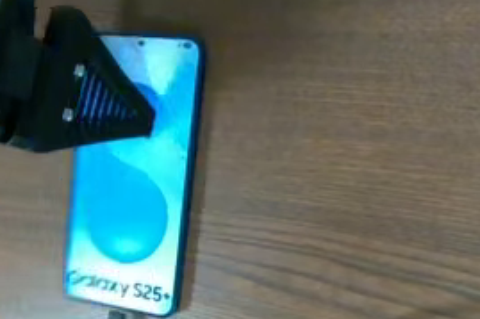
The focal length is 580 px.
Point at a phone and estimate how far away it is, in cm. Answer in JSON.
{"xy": [129, 209], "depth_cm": 34.2}
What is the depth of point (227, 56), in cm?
32.0
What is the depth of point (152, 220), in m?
0.334
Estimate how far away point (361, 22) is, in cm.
28.5
